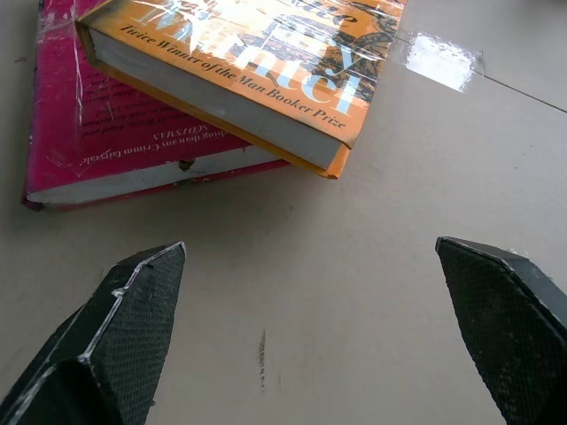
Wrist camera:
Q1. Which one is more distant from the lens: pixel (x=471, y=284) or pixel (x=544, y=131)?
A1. Pixel (x=544, y=131)

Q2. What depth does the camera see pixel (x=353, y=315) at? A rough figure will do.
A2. ~16 centimeters

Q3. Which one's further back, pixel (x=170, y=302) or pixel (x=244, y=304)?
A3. Pixel (x=244, y=304)

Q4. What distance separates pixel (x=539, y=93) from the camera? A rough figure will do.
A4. ~24 centimeters

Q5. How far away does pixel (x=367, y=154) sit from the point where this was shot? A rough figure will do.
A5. ~21 centimeters

